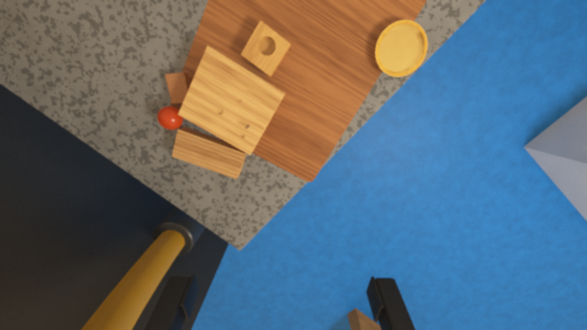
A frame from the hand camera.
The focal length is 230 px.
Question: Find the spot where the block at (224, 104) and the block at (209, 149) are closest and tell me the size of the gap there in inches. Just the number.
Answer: 0.4

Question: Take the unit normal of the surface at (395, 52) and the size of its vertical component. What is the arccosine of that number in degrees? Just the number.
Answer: 0

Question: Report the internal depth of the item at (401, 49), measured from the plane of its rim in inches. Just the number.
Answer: 0.4

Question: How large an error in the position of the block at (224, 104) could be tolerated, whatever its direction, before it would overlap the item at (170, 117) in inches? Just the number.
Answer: 0.3

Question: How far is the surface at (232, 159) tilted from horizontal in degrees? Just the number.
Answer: 0

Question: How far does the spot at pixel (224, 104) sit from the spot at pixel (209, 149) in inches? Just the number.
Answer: 3.8

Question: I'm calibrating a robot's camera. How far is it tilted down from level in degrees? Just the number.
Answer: 71

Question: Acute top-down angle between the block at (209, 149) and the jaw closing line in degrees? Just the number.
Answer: 19

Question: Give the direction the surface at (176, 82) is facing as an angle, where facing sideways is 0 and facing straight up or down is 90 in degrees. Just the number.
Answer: 90

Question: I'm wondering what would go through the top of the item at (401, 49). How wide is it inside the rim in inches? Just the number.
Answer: 3.3

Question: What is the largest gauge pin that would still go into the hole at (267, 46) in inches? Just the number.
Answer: 1.1

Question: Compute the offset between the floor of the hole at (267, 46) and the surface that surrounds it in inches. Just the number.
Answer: 0.6

